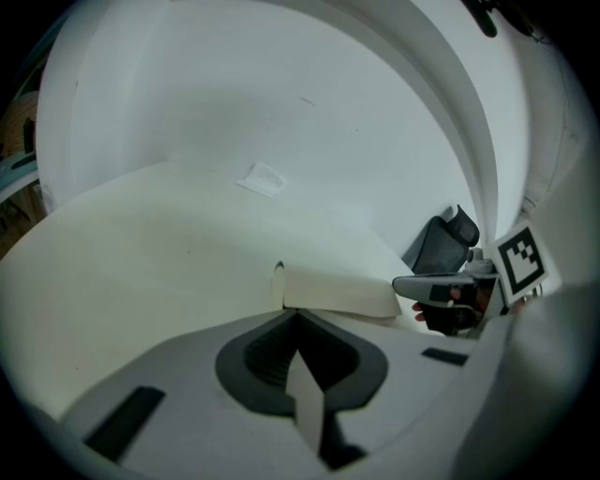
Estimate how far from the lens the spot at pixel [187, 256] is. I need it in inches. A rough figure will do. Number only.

5

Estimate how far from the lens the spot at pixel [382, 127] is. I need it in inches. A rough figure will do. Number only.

14

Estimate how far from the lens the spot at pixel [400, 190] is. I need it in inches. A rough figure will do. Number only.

20

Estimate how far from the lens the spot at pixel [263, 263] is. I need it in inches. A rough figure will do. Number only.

7

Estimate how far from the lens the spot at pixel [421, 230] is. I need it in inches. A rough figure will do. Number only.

26

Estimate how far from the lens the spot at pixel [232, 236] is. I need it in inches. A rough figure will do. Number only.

7

